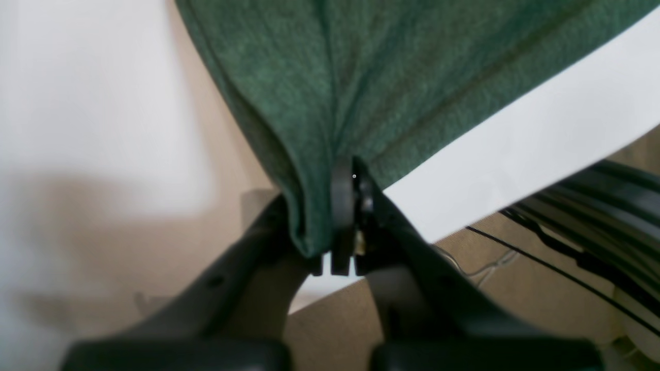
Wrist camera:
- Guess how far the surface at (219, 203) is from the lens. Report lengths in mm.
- Approx. 156 millimeters
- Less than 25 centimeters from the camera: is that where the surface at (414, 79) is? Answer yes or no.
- Yes
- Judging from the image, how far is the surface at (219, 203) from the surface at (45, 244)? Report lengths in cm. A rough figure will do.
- Approx. 10 centimeters
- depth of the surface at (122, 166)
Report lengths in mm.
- Approx. 145 millimeters
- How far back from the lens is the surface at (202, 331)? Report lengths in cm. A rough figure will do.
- Approx. 5 centimeters
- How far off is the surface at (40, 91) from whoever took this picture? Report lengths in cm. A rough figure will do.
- Approx. 13 centimeters
